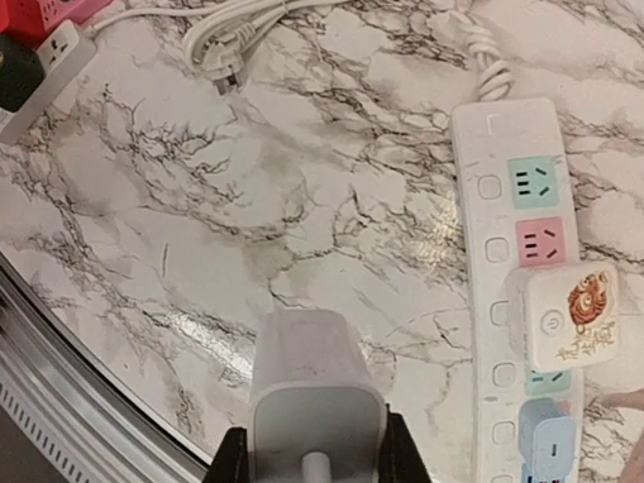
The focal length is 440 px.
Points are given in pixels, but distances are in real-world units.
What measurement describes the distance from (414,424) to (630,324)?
7.26 inches

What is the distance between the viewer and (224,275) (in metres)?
0.343

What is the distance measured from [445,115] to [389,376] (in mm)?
200

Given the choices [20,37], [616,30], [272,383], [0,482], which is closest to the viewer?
[272,383]

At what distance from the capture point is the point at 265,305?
334 millimetres

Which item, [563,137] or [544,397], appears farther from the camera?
[563,137]

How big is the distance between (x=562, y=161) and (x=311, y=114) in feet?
0.633

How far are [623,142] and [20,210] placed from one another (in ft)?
1.906

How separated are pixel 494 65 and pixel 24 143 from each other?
477mm

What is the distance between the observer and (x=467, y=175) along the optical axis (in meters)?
0.280

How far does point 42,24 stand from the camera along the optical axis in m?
0.374

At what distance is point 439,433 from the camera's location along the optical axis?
0.301 metres

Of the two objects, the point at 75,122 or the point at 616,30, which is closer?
the point at 616,30

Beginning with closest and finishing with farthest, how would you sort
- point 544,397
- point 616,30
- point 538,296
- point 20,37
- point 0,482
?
point 538,296 → point 544,397 → point 616,30 → point 20,37 → point 0,482

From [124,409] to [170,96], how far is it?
29.2 centimetres

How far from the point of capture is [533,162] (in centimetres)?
27.1

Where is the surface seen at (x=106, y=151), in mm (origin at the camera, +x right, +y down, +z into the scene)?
(-205, -86, 377)

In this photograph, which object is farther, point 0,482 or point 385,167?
point 0,482

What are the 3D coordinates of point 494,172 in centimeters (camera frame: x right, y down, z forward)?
(11.6, -4.5, 27.7)

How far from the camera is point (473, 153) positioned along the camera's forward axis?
11.02 inches

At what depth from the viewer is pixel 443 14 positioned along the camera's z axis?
320 mm

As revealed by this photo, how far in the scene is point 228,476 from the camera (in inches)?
2.84

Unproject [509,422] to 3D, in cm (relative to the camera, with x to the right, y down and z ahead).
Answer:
(12.9, 12.4, 26.4)
